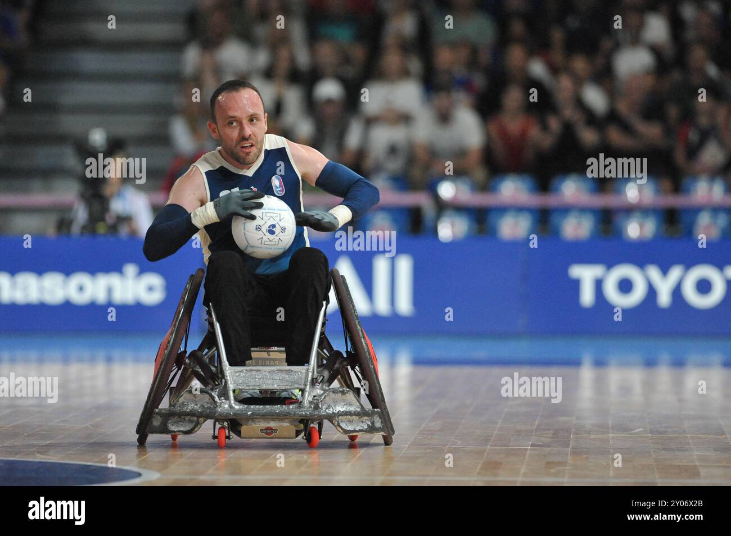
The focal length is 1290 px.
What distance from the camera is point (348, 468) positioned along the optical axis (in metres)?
6.13

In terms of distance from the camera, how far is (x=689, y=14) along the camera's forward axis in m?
16.5

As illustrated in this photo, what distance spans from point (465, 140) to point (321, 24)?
3.21m

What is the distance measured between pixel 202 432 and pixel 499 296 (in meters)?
6.94

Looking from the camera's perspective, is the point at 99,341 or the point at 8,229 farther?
the point at 8,229

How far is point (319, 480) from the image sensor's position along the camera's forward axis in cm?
577

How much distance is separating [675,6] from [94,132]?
25.3 feet

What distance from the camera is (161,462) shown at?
6.32 metres

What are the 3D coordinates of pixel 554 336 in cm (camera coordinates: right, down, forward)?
(204, 74, 1394)

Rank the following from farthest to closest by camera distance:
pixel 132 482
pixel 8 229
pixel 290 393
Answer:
pixel 8 229, pixel 290 393, pixel 132 482

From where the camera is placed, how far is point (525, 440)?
7.13 metres

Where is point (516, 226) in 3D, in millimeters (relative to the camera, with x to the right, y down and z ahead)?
(1666, -462, 14289)

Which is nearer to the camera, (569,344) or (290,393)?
(290,393)

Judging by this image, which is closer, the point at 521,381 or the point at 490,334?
the point at 521,381

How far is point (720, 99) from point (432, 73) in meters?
3.50

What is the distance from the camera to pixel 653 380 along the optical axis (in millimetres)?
10352

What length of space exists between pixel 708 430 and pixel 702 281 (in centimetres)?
633

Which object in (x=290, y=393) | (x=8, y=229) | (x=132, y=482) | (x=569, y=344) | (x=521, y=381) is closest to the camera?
(x=132, y=482)

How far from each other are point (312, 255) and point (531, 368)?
4724 millimetres

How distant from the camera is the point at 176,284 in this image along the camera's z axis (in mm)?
13859

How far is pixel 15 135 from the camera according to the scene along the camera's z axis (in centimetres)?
1788

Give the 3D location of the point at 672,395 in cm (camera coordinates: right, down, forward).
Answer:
(223, 93, 941)

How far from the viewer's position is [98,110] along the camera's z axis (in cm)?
1809
